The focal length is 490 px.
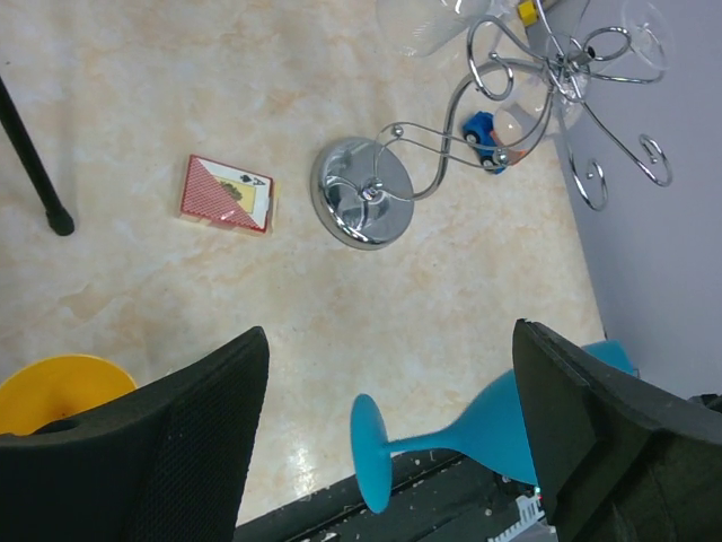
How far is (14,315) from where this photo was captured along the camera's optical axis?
0.43 m

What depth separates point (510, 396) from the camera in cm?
27.9

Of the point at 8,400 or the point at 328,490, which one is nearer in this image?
the point at 8,400

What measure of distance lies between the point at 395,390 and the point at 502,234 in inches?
12.49

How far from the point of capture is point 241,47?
0.59m

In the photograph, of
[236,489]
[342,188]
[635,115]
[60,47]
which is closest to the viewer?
[236,489]

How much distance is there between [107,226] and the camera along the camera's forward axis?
482 millimetres

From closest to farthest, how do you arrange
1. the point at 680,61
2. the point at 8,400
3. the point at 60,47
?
the point at 8,400
the point at 60,47
the point at 680,61

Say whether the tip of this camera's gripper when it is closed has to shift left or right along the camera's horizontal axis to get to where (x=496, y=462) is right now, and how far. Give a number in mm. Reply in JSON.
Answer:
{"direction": "right", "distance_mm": 69}

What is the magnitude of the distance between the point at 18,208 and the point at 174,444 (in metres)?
0.46

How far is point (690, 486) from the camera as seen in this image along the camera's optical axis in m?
0.06

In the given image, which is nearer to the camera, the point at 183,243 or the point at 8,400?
the point at 8,400

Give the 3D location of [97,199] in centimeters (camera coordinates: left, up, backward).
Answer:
(25.0, 6.8, -48.2)

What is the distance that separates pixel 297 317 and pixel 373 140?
0.849 feet

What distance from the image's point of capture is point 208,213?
511mm

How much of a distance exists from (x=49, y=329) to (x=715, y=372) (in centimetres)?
92.5

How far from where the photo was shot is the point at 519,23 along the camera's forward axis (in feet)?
2.96

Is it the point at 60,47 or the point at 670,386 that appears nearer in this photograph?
the point at 60,47

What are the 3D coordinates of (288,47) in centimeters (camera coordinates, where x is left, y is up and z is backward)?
(9.1, 28.3, -62.5)

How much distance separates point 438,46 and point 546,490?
37.6 cm

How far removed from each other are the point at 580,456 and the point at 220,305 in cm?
46.8

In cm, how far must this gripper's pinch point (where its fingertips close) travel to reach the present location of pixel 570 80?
31.5

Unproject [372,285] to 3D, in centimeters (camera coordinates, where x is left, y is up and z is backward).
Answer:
(-1.6, -1.8, -62.2)

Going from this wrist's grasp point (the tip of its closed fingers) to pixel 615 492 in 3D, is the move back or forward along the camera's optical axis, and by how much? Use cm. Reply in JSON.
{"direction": "back", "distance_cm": 7.0}

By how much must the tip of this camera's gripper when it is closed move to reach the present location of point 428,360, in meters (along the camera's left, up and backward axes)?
(-0.079, -0.100, -0.494)

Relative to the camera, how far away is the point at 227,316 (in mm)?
523

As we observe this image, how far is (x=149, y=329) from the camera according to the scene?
1.586 ft
